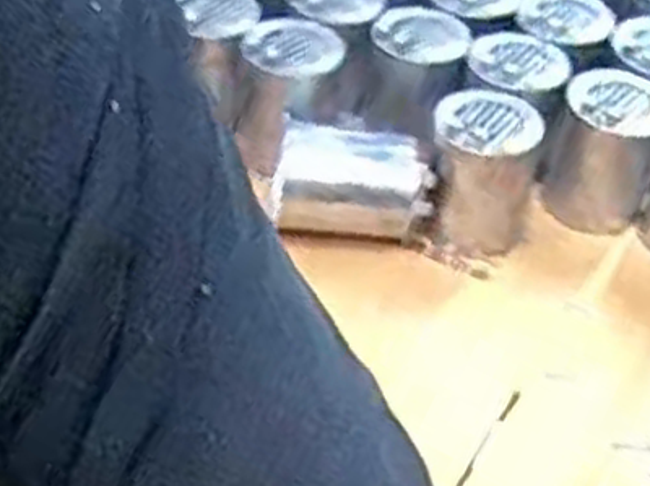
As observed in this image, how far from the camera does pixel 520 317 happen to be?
882 mm

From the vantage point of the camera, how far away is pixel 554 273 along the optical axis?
3.071 ft

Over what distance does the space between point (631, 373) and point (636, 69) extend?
0.28 metres

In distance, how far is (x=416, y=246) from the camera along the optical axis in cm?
94.0

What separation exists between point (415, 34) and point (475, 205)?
0.18 m

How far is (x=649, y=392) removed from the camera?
83.8 cm

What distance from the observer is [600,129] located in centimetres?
91.3

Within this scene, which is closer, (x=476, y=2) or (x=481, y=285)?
(x=481, y=285)

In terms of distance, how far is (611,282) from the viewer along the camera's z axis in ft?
3.02

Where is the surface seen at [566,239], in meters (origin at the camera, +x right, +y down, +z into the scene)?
(0.210, -0.003, 0.963)

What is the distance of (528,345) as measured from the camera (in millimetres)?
859

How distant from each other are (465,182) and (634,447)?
246 mm

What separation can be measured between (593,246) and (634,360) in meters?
0.13

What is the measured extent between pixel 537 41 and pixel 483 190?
0.17 m

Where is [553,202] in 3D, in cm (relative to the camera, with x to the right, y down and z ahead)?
(20.3, -3.6, 98.5)

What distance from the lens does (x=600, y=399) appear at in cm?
83.0

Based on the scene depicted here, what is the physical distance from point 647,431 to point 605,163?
0.24 m

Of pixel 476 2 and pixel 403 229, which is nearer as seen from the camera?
pixel 403 229

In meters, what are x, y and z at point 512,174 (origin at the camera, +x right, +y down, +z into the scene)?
(0.150, -0.055, 0.887)

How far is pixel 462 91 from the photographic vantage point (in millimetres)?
929

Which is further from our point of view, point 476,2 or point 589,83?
point 476,2
